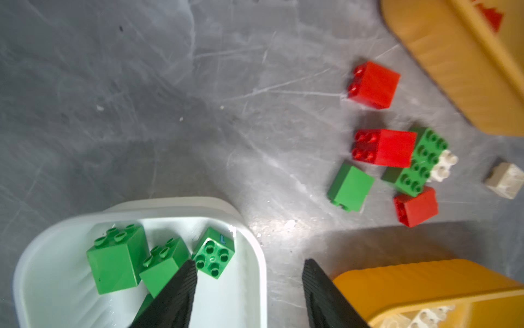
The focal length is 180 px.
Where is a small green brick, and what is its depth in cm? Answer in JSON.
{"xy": [213, 253], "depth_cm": 16.9}
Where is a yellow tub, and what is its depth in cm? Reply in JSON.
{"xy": [386, 292], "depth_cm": 18.4}
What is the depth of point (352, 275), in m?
0.212
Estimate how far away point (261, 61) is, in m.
0.173
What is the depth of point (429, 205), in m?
0.208
